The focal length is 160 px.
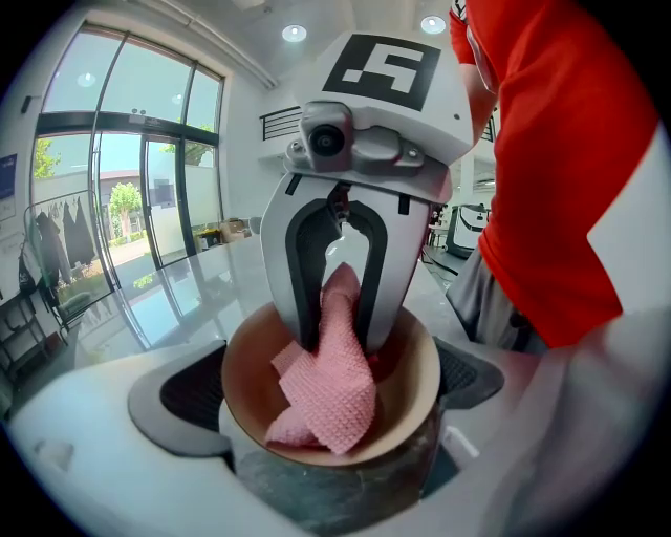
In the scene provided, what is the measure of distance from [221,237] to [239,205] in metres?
1.073

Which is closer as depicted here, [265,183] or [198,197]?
[198,197]

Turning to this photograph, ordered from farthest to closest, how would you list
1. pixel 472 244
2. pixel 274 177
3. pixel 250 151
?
pixel 274 177, pixel 250 151, pixel 472 244

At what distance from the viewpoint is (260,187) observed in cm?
422.7

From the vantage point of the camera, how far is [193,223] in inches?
103.42

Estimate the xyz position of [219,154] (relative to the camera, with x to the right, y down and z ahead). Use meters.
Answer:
(-2.679, -2.641, 2.842)

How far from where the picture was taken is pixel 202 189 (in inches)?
106.39

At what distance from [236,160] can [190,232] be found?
207.7 cm

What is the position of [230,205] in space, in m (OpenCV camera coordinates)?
(-2.440, -1.445, 3.281)

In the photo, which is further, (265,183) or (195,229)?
(265,183)

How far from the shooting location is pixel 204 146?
96.09 inches

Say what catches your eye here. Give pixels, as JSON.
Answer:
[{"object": "pink knitted cloth", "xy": [334, 389]}, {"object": "tan bowl", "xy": [412, 380]}]

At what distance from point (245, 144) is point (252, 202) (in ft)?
5.341

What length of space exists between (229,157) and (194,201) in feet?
4.397

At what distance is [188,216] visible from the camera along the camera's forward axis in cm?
246.0

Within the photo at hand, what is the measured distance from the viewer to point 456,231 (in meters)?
2.863

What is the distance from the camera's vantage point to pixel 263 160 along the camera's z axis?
13.376ft

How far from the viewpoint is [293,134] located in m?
3.538
